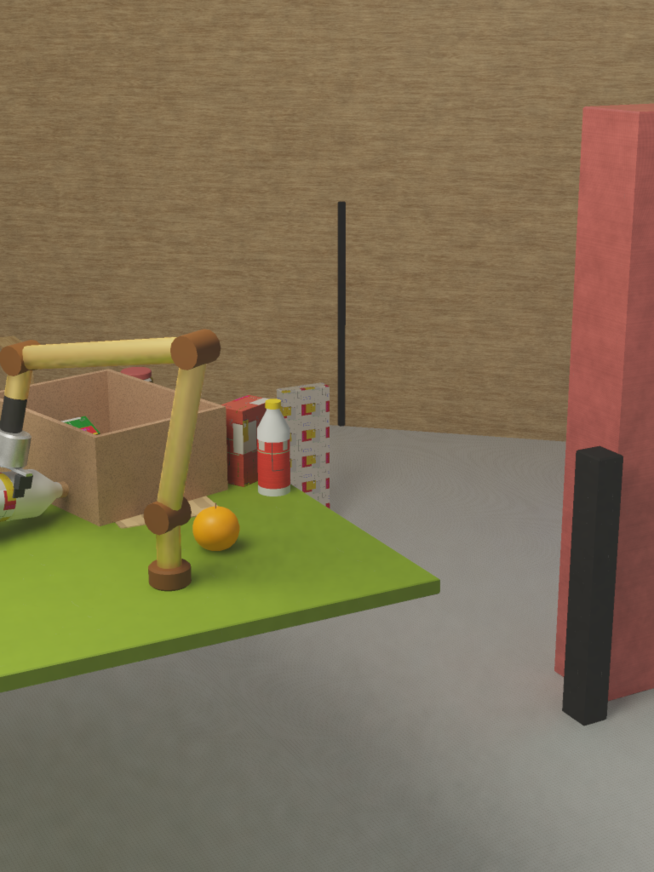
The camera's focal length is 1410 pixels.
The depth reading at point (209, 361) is 2.17 metres.
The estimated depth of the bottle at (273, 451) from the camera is 2.71 metres.
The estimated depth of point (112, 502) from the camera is 2.58 metres.
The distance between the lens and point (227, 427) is 2.77 metres.
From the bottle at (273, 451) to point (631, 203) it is 1.19 metres.
